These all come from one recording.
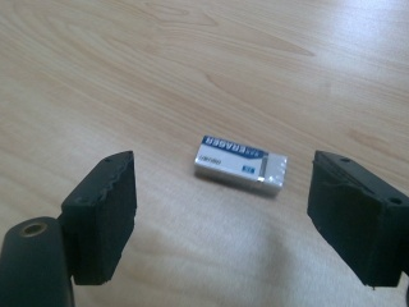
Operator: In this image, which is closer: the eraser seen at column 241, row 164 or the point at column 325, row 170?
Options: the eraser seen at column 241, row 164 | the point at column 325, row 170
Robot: the point at column 325, row 170
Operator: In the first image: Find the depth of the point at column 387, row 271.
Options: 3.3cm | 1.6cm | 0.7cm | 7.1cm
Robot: 7.1cm
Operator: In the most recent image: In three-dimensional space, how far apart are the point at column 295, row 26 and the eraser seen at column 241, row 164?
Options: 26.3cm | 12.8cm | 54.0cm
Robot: 12.8cm
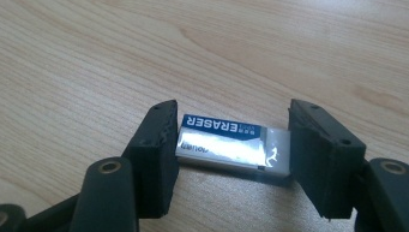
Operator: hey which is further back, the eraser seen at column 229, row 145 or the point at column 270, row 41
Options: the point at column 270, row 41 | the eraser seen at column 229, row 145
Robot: the point at column 270, row 41
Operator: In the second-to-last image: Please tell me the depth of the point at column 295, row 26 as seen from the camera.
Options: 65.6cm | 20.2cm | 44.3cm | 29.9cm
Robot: 20.2cm
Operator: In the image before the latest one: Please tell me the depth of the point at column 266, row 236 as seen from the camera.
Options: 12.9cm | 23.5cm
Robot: 12.9cm
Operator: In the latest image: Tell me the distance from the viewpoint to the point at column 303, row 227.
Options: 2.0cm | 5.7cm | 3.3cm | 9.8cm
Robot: 9.8cm
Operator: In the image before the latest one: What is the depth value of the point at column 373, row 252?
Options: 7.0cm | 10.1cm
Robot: 7.0cm
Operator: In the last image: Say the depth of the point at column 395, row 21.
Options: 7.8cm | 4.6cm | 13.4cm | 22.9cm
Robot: 13.4cm
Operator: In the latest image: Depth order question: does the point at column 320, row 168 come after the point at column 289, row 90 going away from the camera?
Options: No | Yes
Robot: No
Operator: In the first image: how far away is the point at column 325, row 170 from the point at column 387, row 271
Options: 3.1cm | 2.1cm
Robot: 3.1cm
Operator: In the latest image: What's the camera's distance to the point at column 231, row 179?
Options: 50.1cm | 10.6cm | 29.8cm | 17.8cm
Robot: 10.6cm
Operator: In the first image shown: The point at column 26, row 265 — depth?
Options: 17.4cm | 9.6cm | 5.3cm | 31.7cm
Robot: 5.3cm
